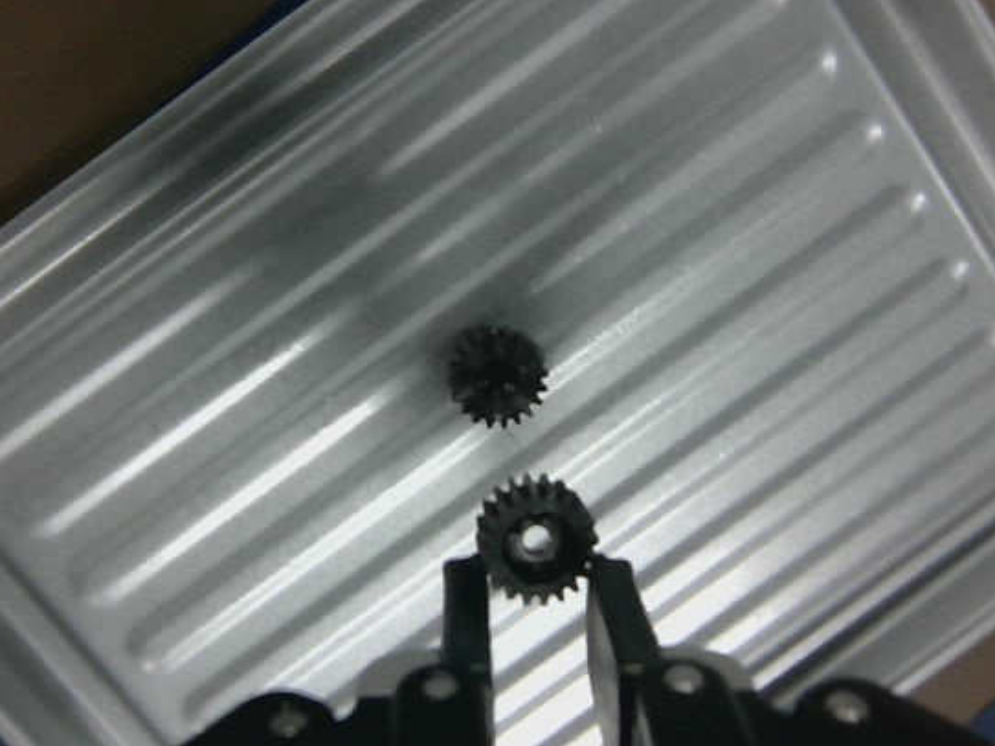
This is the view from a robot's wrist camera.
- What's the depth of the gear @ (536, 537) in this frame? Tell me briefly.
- Roughly 162 mm from the viewpoint.
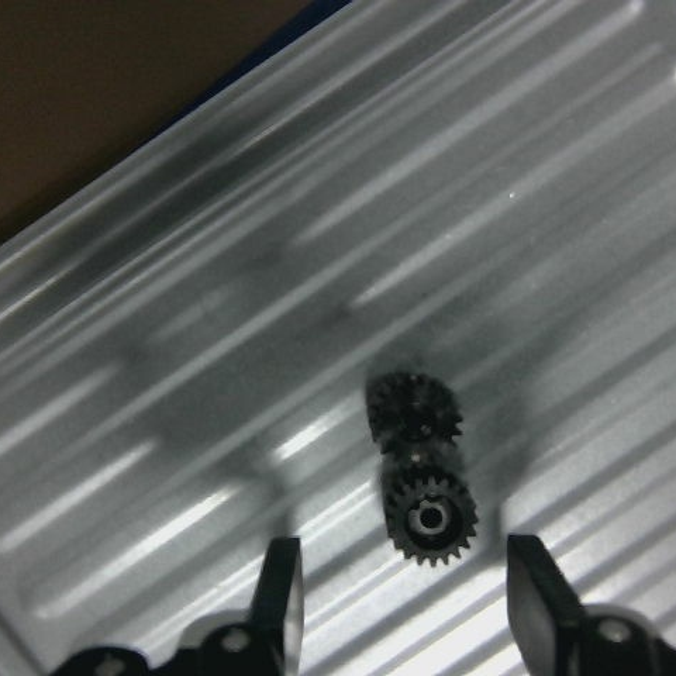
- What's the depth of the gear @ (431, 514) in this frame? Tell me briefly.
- Roughly 153 mm from the viewpoint.
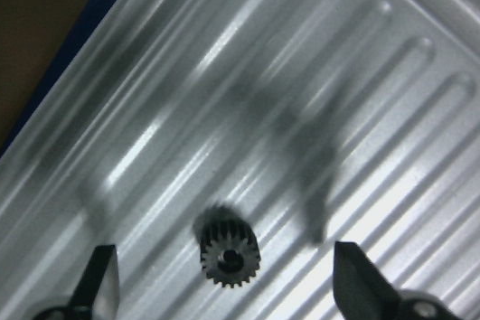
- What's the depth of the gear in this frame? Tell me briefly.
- Roughly 152 mm from the viewpoint.
